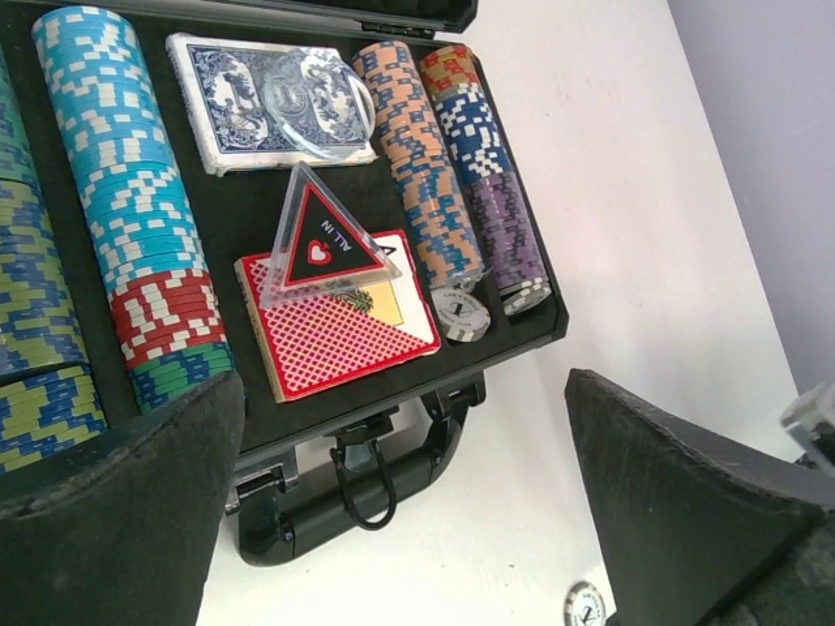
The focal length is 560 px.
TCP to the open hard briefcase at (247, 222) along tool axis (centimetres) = 11.2
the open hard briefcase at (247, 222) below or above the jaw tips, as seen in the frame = above
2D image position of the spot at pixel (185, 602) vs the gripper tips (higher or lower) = lower
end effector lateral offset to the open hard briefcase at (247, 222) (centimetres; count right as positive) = -7.2
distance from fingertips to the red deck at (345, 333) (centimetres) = 11.5
